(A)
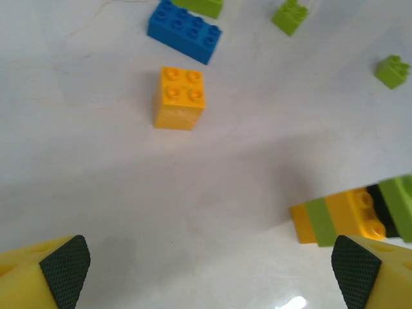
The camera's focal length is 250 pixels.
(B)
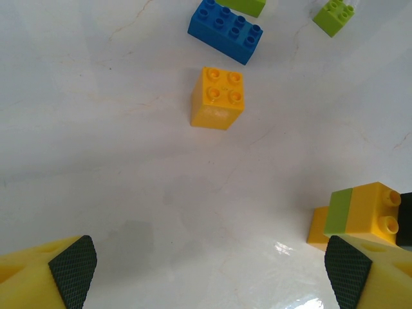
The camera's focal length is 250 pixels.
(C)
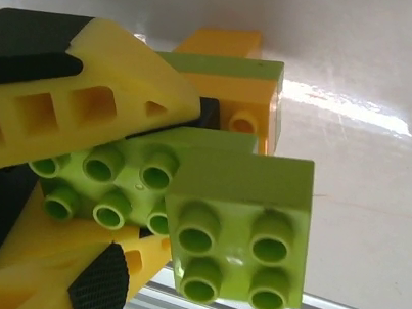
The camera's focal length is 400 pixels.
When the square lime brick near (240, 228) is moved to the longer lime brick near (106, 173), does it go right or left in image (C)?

Left

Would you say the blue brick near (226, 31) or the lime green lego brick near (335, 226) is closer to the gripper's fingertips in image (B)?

The lime green lego brick

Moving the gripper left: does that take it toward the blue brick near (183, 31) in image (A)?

Yes

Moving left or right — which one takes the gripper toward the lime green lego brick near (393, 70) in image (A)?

Right

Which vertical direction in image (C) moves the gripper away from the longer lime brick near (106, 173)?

Down

